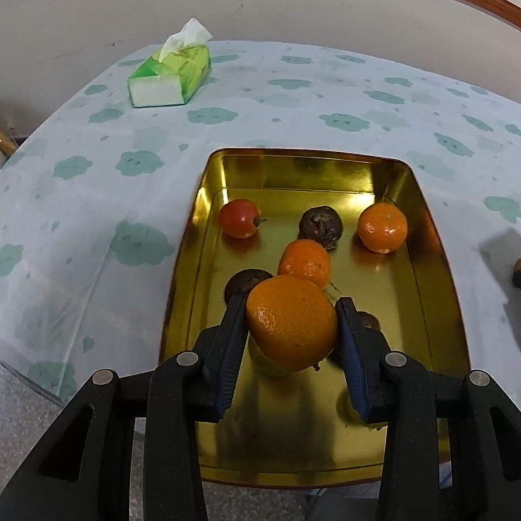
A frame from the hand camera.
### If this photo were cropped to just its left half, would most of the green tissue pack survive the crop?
Yes

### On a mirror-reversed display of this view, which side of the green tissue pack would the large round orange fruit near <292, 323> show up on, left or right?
Left

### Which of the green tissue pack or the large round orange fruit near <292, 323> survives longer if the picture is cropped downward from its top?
The large round orange fruit

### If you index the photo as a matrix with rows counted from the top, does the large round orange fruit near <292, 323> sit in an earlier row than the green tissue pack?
No

